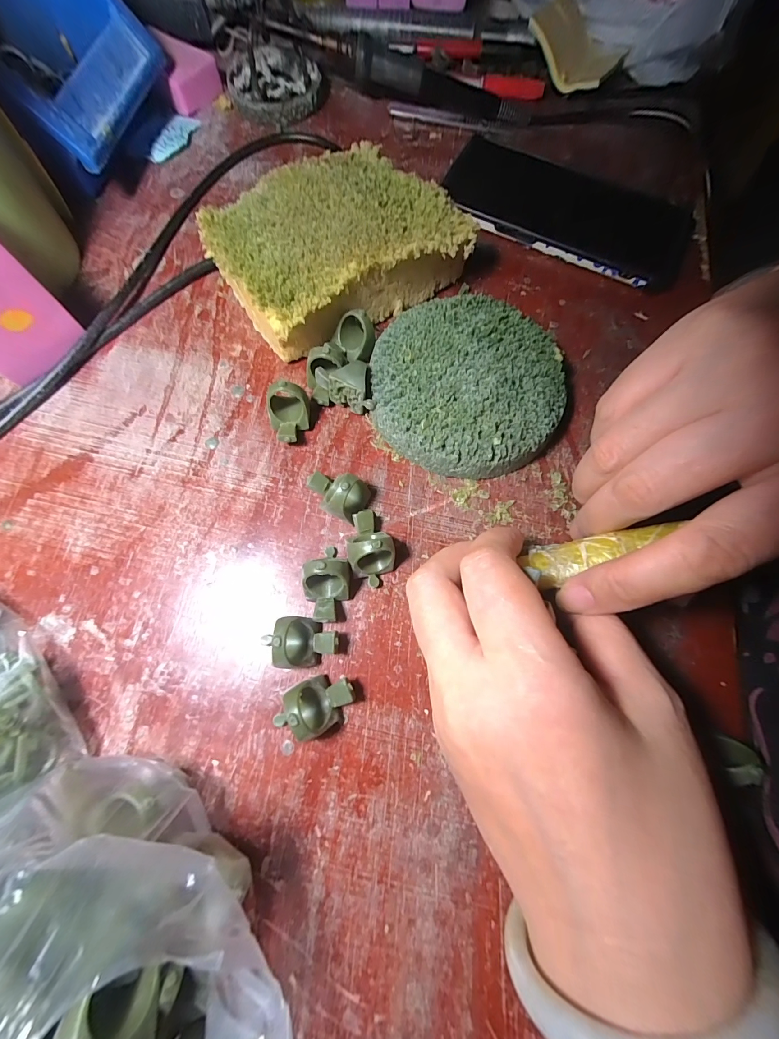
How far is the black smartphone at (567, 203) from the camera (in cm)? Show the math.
Edges: (448, 170), (684, 258)
Actual size parallel to the image plane ~ 17.3 cm
Size in the image = sqrt((684 - 448)**2 + (258 - 170)**2) = 252 px
Focal length ~ 360 px
Distance from the camera = focal length * actual size / size in the image = 360 * 17.3 / 252 = 24.7 cm
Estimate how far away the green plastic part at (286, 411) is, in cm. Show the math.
Edges: (288, 381), (288, 444)
Actual size parallel to the image plane ~ 3.2 cm
Size in the image = 444 - 381 = 63 px
Distance from the camera = focal length * actual size / size in the image = 360 * 3.2 / 63 = 18.3 cm
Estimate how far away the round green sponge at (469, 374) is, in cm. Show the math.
Edges: (371, 386), (567, 386)
Actual size parallel to the image plane ~ 10.6 cm
Size in the image = 567 - 371 = 196 px
Distance from the camera = focal length * actual size / size in the image = 360 * 10.6 / 196 = 19.5 cm
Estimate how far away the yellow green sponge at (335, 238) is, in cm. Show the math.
Edges: (233, 293), (445, 191)
Actual size parallel to the image plane ~ 13.7 cm
Size in the image = sqrt((445 - 233)**2 + (293 - 191)**2) = 235 px
Distance from the camera = focal length * actual size / size in the image = 360 * 13.7 / 235 = 21.0 cm
